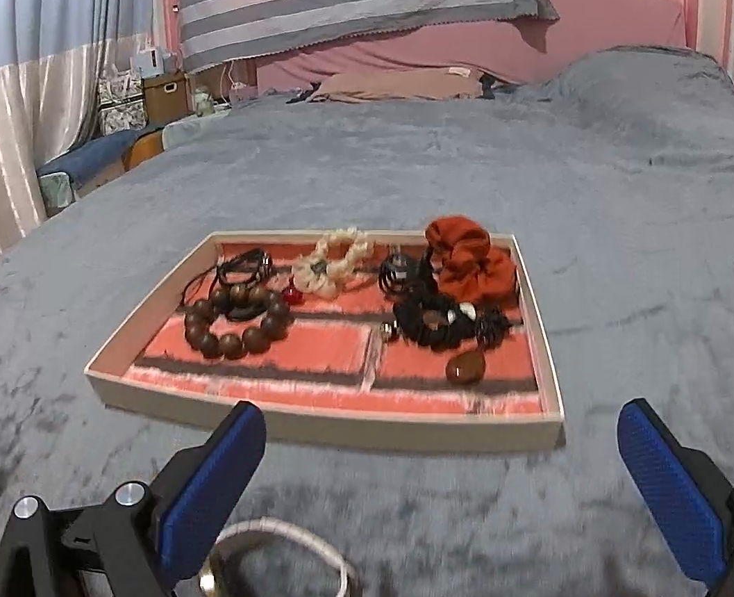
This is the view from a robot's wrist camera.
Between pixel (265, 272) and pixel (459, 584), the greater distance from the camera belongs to pixel (265, 272).
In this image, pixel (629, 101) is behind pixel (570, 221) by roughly 13.7 inches.
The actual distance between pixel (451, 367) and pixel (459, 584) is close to 6.1 inches.
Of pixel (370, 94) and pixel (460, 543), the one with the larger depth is pixel (370, 94).
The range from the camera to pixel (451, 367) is 11.6 inches.
